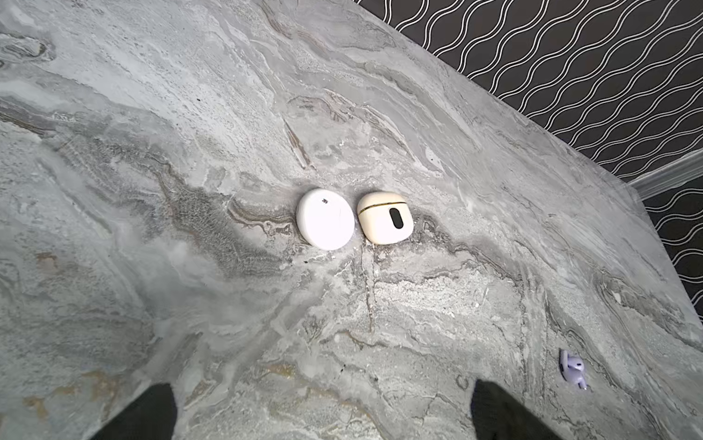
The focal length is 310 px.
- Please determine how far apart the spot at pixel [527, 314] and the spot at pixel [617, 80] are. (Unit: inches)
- distance from the spot at pixel [527, 314] to the spot at pixel [617, 80] is roughly 19.9 in
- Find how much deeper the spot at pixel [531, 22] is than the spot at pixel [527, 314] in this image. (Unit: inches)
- The depth of the spot at pixel [531, 22] minus the depth of the spot at pixel [527, 314] comes out to 6.6 in.
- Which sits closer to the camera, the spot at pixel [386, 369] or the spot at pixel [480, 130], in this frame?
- Of the spot at pixel [386, 369] and the spot at pixel [480, 130], nearest the camera position is the spot at pixel [386, 369].
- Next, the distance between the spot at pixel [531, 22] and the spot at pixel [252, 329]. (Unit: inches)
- The Euclidean distance from the spot at pixel [531, 22] to the spot at pixel [252, 329] measures 23.9 in.
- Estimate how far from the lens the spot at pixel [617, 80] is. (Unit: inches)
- From the look of it, the spot at pixel [617, 80] is 24.1 in from the camera.
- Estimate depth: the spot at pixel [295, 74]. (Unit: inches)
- The range from the camera to the spot at pixel [295, 74] is 12.8 in.
